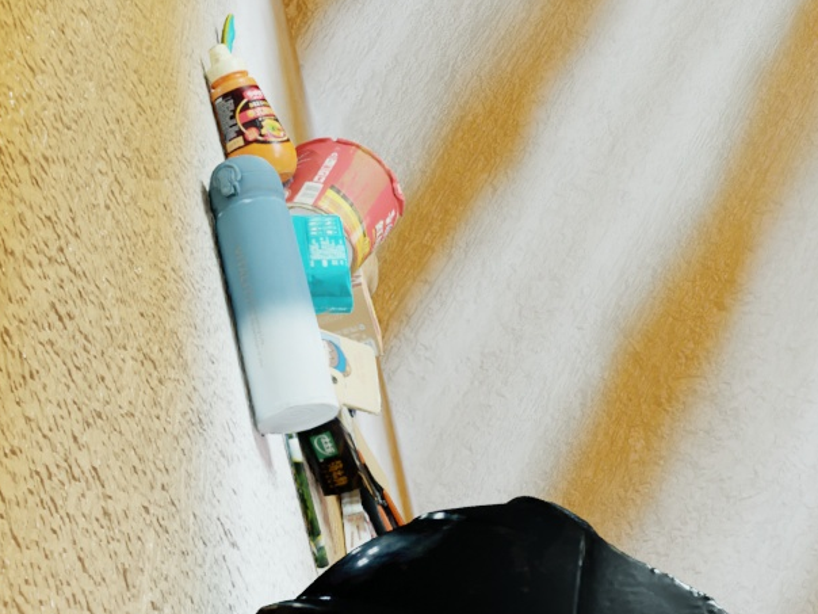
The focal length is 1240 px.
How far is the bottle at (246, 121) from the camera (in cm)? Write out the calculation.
Edge pixels: (209, 51), (288, 181)
Real size across the view ≈ 14.9 cm
Size in pixels = sqrt((288 - 209)^2 + (181 - 51)^2) = 152 px
Depth = focal length * real size / size in pixels = 1240 * 14.9 / 152 = 121.6 cm
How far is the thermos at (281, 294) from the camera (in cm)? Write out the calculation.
Edge pixels: (235, 157), (301, 432)
Real size across the view ≈ 22.0 cm
Size in pixels = sqrt((301 - 235)^2 + (432 - 157)^2) = 283 px
Depth = focal length * real size / size in pixels = 1240 * 22.0 / 283 = 96.4 cm
